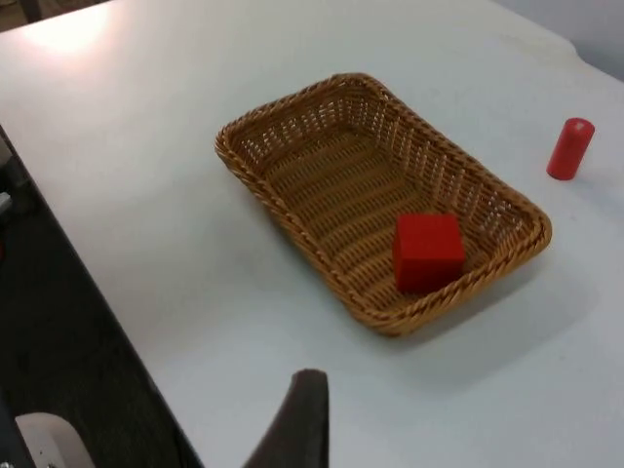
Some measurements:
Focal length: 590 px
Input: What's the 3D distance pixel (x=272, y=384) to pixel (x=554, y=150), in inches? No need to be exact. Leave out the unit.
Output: 15
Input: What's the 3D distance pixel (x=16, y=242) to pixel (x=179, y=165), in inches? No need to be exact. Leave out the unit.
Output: 45
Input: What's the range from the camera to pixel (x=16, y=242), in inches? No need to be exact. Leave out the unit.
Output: 63
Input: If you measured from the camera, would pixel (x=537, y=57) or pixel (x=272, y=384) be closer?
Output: pixel (x=272, y=384)
